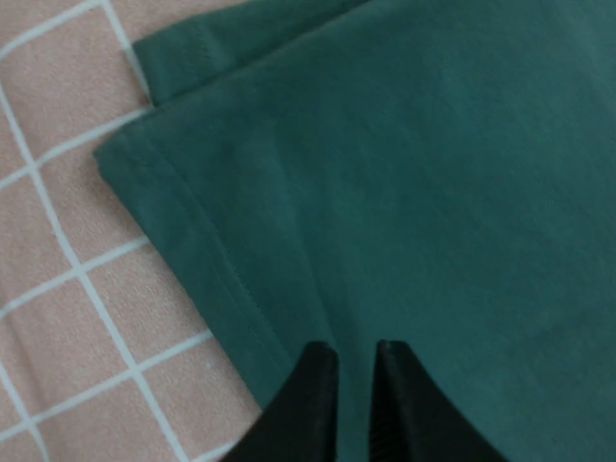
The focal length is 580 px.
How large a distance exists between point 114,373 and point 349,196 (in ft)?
0.327

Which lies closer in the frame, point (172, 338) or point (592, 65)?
point (592, 65)

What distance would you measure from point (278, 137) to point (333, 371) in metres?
0.101

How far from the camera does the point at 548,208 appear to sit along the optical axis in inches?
6.70

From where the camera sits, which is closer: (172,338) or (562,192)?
(562,192)

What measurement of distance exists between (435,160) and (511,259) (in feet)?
0.127

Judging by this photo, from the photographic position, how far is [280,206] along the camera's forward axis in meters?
0.184

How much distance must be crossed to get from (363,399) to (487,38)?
11.9 centimetres

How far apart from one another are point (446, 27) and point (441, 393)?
11.9 centimetres

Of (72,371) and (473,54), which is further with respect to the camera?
(72,371)

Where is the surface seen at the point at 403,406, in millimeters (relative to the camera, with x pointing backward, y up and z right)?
(-86, -26, 14)

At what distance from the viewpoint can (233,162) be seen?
7.35 inches

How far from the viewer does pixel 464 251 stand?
17.7 cm

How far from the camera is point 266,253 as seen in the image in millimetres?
186

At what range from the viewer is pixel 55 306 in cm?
20.1

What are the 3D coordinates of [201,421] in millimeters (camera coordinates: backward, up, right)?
(-199, -65, -36)

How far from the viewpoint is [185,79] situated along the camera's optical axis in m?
0.183

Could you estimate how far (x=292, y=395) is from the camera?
9.1 cm

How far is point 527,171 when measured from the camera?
0.170 meters

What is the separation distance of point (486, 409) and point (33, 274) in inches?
6.16

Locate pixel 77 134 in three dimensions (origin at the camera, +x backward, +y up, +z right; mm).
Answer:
(-197, 32, -75)
